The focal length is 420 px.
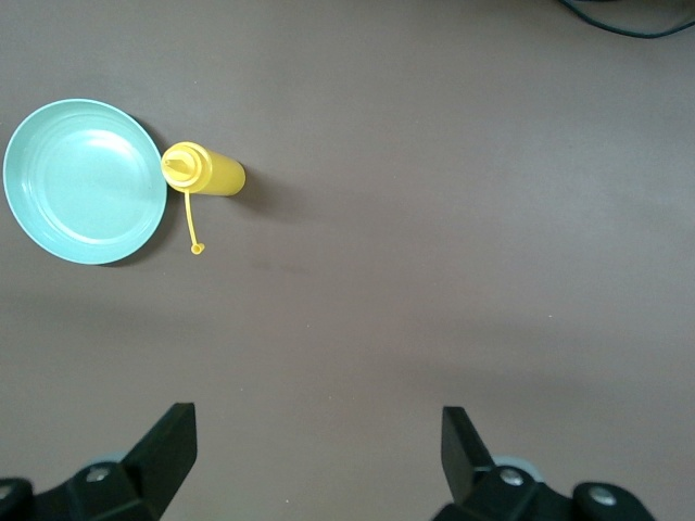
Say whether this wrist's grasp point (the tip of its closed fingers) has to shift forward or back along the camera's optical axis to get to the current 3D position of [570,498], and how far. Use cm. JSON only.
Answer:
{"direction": "back", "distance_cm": 6.3}

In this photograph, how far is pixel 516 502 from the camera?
0.095 meters

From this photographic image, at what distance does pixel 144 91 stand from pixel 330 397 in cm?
45.8

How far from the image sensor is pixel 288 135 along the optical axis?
51.9 cm

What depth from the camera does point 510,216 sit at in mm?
529

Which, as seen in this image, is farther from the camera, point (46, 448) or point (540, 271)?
point (46, 448)

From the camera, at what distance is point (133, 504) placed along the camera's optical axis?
0.092 meters

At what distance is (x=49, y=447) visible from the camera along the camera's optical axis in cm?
58.4

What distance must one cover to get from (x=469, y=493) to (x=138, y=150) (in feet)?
1.784

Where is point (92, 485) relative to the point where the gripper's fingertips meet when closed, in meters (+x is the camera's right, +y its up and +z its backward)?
(-0.051, 0.006, 0.063)

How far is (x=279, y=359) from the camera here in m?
0.560

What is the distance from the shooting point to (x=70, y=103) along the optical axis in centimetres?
49.9

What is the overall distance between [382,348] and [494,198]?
241mm

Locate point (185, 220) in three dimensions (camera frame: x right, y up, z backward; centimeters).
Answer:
(-21.1, 5.3, -53.7)

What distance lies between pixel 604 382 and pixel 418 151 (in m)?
0.395

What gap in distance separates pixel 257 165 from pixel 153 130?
138 mm

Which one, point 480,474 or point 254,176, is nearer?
point 480,474

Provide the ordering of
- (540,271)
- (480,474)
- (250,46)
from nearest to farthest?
(480,474) → (250,46) → (540,271)

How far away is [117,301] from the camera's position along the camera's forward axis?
1.816 ft

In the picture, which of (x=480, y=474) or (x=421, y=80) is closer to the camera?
(x=480, y=474)

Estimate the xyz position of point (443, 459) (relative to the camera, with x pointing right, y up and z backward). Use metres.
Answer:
(0.032, -0.068, -0.143)

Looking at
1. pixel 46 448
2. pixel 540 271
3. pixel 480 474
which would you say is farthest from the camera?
pixel 46 448

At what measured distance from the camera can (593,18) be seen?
49.4 centimetres

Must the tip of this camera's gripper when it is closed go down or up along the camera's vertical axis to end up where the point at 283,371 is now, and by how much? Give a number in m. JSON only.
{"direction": "down", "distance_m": 0.087}

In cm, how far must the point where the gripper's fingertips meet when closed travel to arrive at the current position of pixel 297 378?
41.5

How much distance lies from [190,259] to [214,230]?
1.98 inches

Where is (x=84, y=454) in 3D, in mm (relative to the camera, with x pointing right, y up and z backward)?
(-374, -270, -585)
